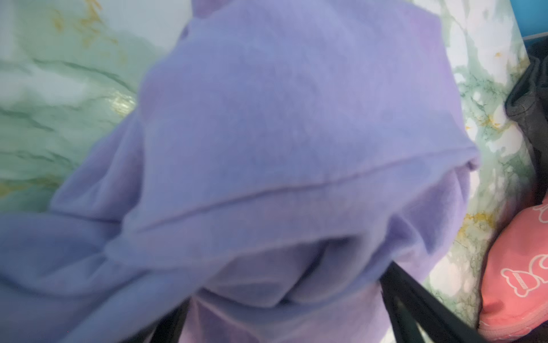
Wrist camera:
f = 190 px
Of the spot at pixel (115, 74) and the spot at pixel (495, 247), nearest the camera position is the spot at pixel (115, 74).
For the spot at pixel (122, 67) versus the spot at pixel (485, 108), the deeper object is the spot at pixel (485, 108).
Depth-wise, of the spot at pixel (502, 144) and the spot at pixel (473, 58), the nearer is the spot at pixel (473, 58).
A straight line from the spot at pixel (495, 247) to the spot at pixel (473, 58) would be 22.9 centimetres long.
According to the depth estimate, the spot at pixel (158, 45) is 8.5 centimetres from the camera.
